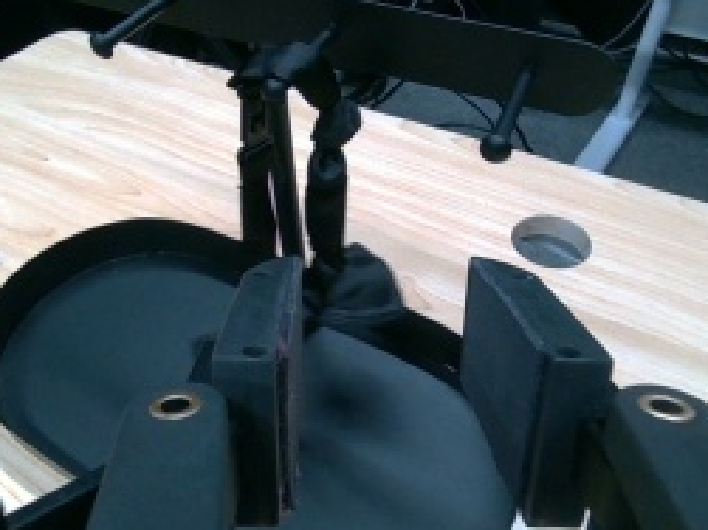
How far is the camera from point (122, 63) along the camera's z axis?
582mm

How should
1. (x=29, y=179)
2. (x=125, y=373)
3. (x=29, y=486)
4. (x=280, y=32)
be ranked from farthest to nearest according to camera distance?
(x=29, y=179), (x=125, y=373), (x=29, y=486), (x=280, y=32)

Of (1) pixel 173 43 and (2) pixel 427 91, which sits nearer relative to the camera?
(1) pixel 173 43

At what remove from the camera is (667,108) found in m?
1.675

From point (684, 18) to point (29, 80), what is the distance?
1.414 m

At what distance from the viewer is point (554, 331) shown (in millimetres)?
81

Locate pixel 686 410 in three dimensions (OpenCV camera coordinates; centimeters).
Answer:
(3.7, 1.6, 6.9)

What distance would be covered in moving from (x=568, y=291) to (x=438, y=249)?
82mm

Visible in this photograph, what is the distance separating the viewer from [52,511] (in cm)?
6.2

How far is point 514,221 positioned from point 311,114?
0.649 ft

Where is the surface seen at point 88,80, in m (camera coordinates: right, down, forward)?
(-0.244, -0.170, 0.561)

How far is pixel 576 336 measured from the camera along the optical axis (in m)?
0.079

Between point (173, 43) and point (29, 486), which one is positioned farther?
point (173, 43)

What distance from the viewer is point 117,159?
1.552ft

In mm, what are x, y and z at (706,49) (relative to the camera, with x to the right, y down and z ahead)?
(997, -610, 1782)

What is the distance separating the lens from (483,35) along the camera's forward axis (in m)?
0.188

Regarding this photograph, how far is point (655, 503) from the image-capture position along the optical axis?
0.192 ft

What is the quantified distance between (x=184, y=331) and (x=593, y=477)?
11.87 inches

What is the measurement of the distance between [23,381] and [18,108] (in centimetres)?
30.9

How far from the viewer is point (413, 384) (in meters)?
0.319

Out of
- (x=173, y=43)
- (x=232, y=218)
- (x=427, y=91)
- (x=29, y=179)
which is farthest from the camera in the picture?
(x=427, y=91)

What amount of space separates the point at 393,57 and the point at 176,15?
8.8 cm
